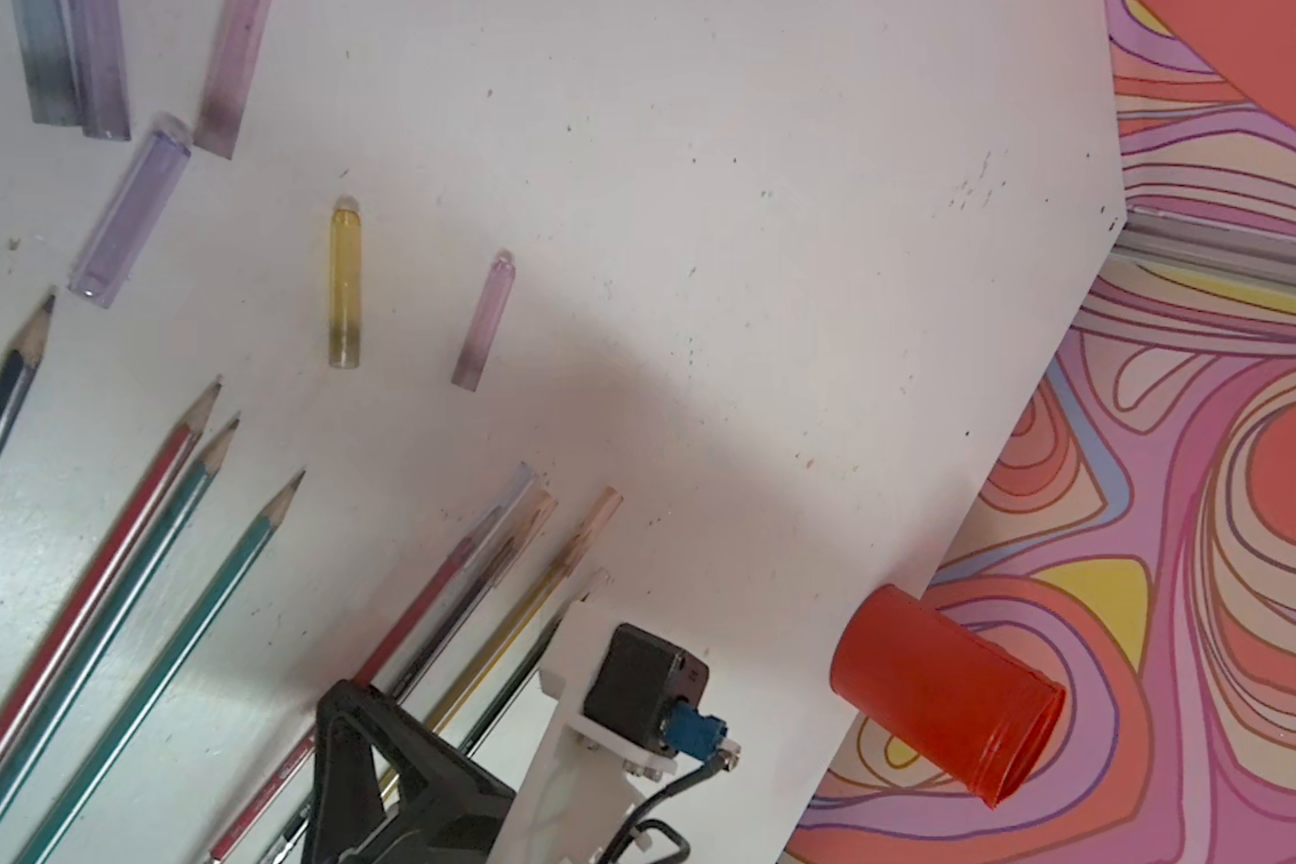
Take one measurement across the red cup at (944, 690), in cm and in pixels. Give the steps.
True size ≈ 9.6 cm
Opposite edges: (911, 744), (978, 636)
Size in pixels = √((978 - 911)² + (744 - 636)²) = 127 px
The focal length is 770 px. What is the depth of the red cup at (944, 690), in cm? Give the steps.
Distance = focal length × true size / size in pixels = 770 × 9.6 / 127 = 58.2 cm
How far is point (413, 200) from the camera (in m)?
0.261
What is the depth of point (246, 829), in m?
0.310
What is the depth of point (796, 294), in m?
0.428
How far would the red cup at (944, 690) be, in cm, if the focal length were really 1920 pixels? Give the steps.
Distance = focal length × true size / size in pixels = 1920 × 9.6 / 127 = 145.1 cm
